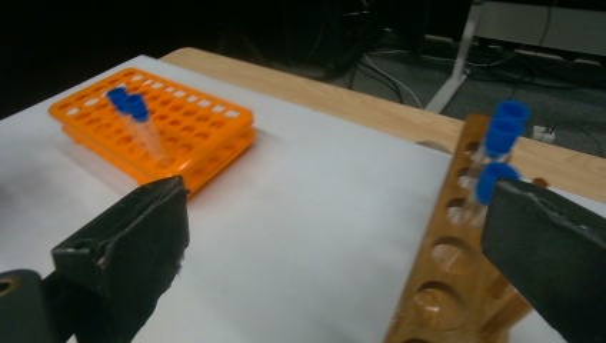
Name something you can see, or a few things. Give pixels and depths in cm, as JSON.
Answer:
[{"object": "orange rack", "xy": [195, 120], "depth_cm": 33.6}, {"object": "wooden rack", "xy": [442, 279], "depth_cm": 15.2}]

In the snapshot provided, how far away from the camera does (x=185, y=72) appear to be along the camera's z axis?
523mm

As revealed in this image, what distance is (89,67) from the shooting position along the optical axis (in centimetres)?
102.5

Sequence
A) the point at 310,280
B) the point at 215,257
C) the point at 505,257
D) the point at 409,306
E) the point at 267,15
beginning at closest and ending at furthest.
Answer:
the point at 505,257
the point at 409,306
the point at 310,280
the point at 215,257
the point at 267,15

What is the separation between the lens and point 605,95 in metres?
1.428

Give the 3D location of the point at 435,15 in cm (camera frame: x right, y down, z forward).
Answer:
(80.9, -95.0, 187.9)

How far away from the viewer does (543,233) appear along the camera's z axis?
6.9 centimetres

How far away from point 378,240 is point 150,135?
213mm

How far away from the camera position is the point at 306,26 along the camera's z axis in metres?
1.467

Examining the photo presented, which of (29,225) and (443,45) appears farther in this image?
(443,45)

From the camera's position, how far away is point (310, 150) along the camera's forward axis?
0.357 meters

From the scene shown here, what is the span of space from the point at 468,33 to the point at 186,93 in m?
1.452

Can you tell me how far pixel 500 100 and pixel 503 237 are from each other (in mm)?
1684

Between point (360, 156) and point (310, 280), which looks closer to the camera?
point (310, 280)

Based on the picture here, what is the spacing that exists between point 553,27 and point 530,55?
0.538 metres

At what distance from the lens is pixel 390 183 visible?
31.3 cm

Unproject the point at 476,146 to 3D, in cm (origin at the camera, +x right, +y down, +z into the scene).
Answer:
(12.4, -1.7, 22.0)

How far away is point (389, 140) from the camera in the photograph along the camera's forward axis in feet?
1.178
